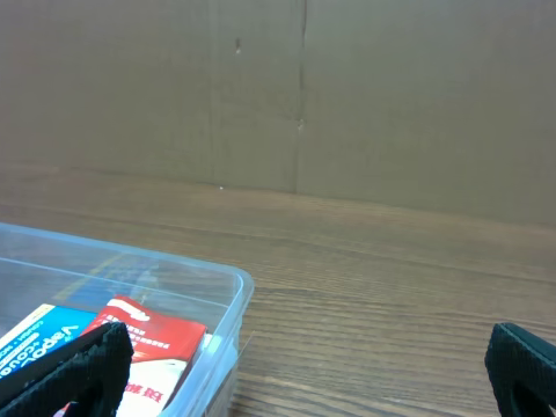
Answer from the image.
> How far are the gripper fingertips from the container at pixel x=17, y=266? I need it in meters. Just the number.
0.335
